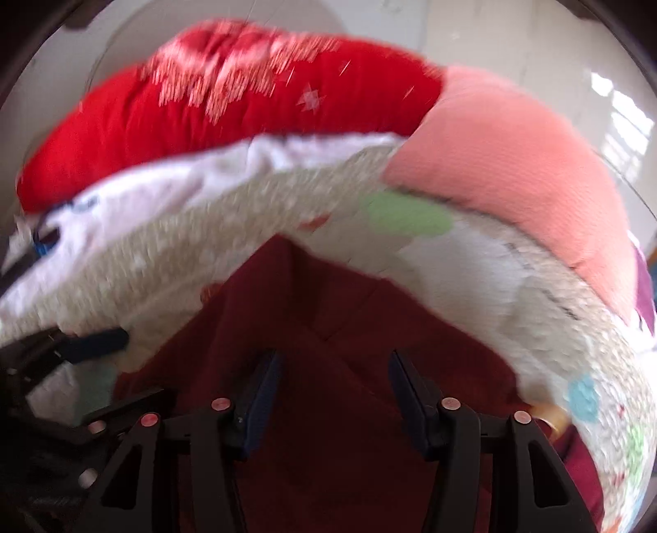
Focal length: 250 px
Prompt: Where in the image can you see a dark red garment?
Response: (x=328, y=311)

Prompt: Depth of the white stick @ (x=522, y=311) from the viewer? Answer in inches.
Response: I don't see any white stick in this image.

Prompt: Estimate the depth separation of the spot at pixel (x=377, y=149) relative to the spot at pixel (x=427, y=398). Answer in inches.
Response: About 9.0 in further away.

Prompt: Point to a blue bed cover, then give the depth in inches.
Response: There isn't a blue bed cover in this view.

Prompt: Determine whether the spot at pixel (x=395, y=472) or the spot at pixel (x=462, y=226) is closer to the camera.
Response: Going with the spot at pixel (x=395, y=472).

